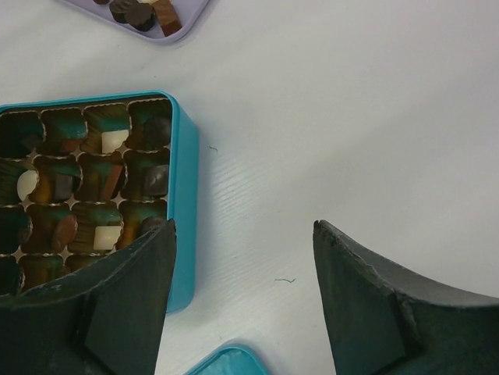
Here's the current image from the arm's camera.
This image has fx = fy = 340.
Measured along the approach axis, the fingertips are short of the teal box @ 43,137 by 155 millimetres.
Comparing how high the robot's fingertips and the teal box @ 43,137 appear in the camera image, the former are lower.
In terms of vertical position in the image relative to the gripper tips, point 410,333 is further down.
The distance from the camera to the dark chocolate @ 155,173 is 286 millimetres.
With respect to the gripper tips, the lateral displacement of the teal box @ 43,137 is 190 millimetres left.
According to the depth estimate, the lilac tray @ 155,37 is 357 millimetres from the camera.
